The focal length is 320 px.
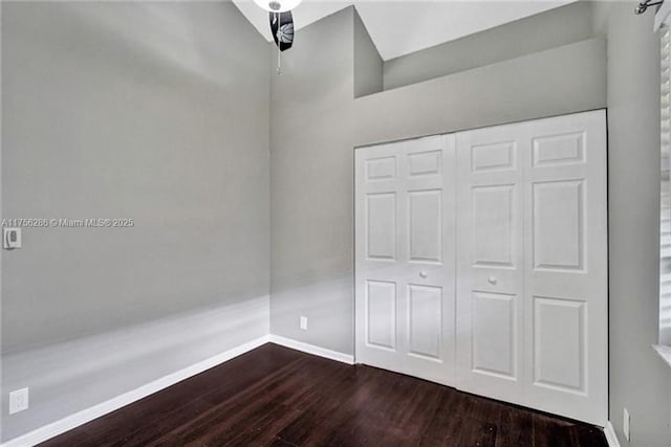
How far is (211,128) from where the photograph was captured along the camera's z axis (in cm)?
300

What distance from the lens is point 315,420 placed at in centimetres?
216

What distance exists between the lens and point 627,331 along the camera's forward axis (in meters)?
1.67

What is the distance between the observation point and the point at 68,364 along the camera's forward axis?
2098 mm

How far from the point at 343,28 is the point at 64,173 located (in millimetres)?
2609

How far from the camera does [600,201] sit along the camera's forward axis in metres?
2.03

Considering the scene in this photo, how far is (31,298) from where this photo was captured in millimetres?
1938

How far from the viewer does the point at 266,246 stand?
3590 mm

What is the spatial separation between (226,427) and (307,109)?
2.82 metres

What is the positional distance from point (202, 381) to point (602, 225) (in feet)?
10.3

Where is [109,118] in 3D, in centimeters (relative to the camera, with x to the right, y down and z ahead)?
(-160, -74, 229)

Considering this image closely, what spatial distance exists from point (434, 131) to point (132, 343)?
2837 mm

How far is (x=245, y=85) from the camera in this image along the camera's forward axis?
3359mm

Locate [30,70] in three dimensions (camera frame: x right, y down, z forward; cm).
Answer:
(-182, -91, 193)

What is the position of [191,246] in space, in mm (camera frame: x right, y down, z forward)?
(-1265, 202, 2840)

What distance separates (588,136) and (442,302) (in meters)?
1.49

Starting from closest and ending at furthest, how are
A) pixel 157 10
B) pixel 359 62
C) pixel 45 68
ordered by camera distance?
1. pixel 45 68
2. pixel 157 10
3. pixel 359 62

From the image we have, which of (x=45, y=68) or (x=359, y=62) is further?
(x=359, y=62)

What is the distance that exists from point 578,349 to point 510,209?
3.23 ft

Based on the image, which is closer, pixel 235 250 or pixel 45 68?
pixel 45 68

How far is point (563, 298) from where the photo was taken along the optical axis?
2.12 meters

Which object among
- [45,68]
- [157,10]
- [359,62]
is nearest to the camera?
[45,68]

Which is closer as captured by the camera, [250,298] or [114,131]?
[114,131]
